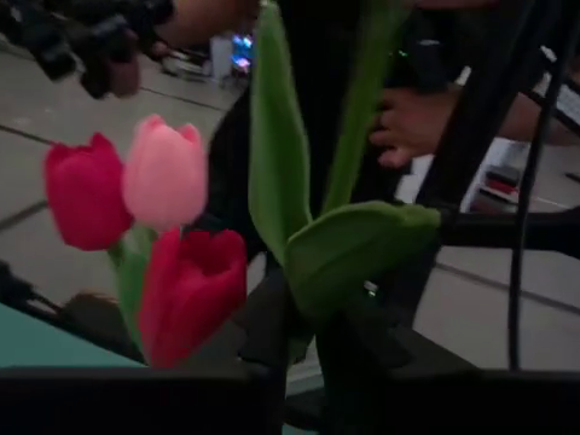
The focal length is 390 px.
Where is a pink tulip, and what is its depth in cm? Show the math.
Position in the image: (82, 169)
Edges: (78, 147), (96, 249)
Size in pixels = √((96 - 78)² + (249 - 147)²) = 104 px
Real size ≈ 4.1 cm
Distance from the camera = focal length × real size / size in pixels = 390 × 4.1 / 104 = 15.4 cm
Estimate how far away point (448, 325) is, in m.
1.99
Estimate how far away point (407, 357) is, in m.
0.06
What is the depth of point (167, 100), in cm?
392.6
